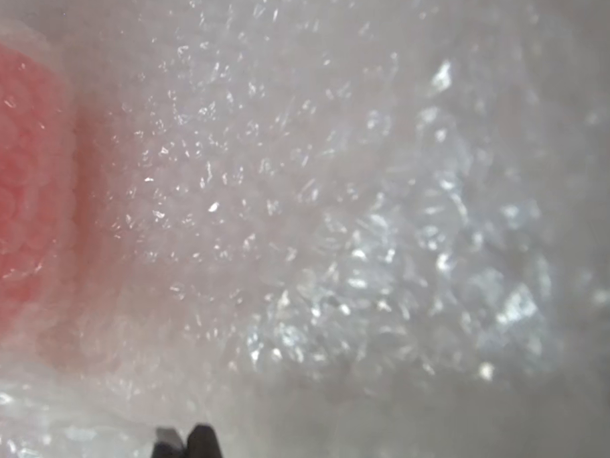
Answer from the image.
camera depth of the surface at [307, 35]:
133 mm.
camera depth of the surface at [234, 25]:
141 mm.
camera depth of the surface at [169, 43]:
148 mm.
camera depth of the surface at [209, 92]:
140 mm.
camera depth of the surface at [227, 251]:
133 mm.
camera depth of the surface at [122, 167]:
144 mm.
